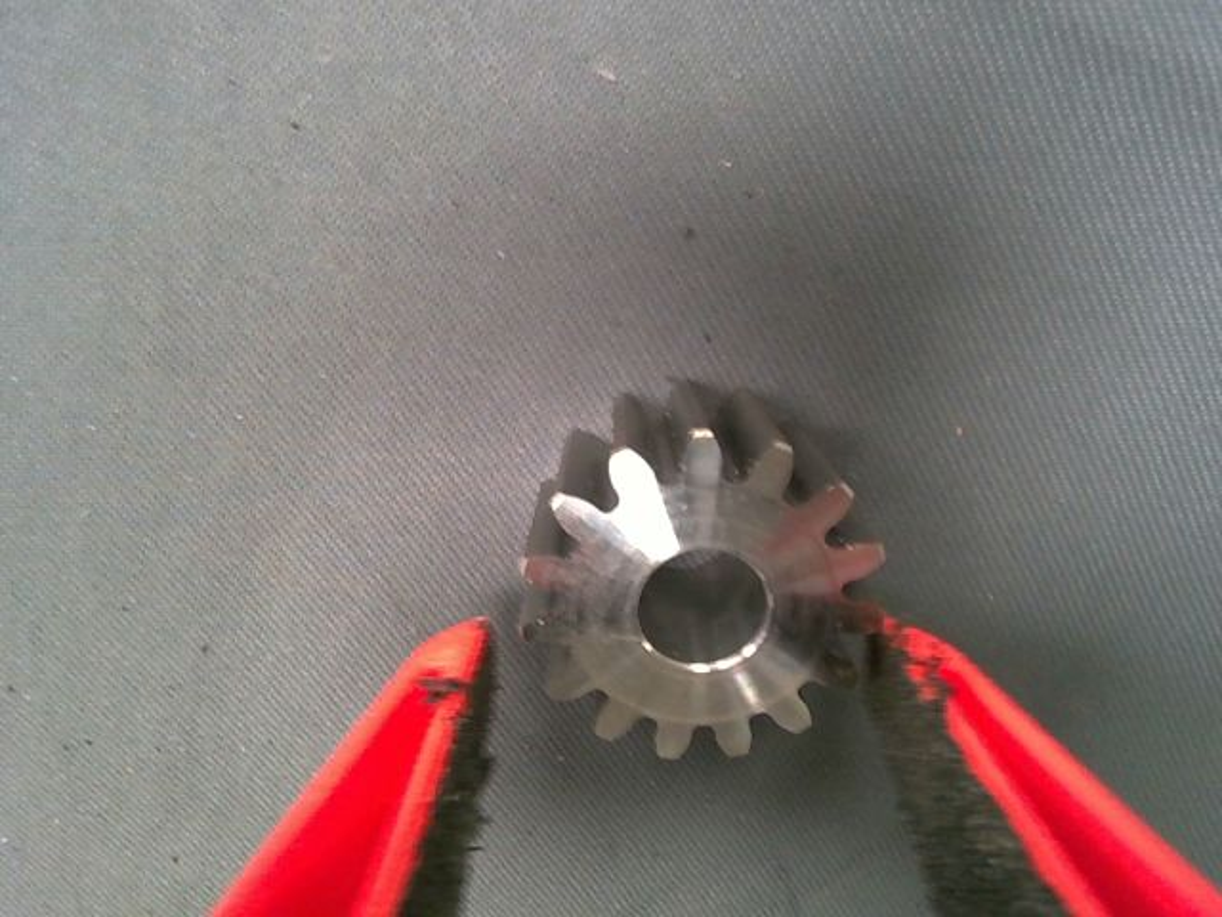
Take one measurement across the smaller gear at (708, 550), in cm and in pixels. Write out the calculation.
Physical span ≈ 4.5 cm
Opposite edges: (655, 743), (752, 395)
Span in the image = √((752 − 655)² + (743 − 395)²) = 361 px
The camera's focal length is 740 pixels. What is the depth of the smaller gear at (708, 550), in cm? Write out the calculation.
Distance from the camera = focal length × physical span / span in the image = 740 × 4.5 / 361 = 9.2 cm
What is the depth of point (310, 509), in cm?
10.4
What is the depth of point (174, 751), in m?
0.12
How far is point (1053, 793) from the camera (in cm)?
6.4
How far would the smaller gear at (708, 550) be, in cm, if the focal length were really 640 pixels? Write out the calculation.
Distance from the camera = focal length × physical span / span in the image = 640 × 4.5 / 361 = 8.0 cm
